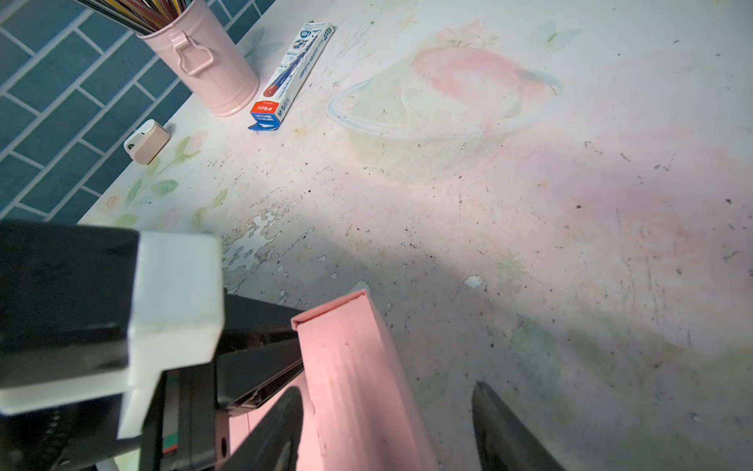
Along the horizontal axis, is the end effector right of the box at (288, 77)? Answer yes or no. yes
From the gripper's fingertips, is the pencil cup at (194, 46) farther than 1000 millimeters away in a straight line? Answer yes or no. no
